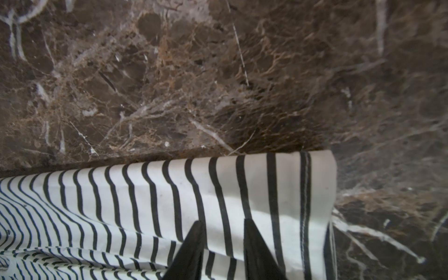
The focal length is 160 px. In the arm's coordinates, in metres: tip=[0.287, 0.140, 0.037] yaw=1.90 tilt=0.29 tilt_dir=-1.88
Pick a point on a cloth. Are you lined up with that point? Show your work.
Cloth: pixel (101, 223)
Spot straight below the gripper: (232, 200)
Error right in the image ≈ -0.114 m
Error up in the image ≈ -0.031 m
Image right, in the arm's axes = (cos(yaw), sin(yaw)) = (cos(1.90), sin(1.90)) = (-0.323, 0.946)
Image up, in the arm's axes = (-sin(yaw), cos(yaw)) = (-0.946, -0.323)
Move = error right × image right + error up × image up = -0.114 × (-0.323, 0.946) + (-0.031) × (-0.946, -0.323) = (0.066, -0.098) m
Target = tip + move = (0.287, 0.140) + (0.066, -0.098) = (0.353, 0.042) m
Length of the move = √(0.066² + (-0.098)²) = 0.118 m
Lined up (within 0.02 m)? 0.118 ≥ 0.02, so no
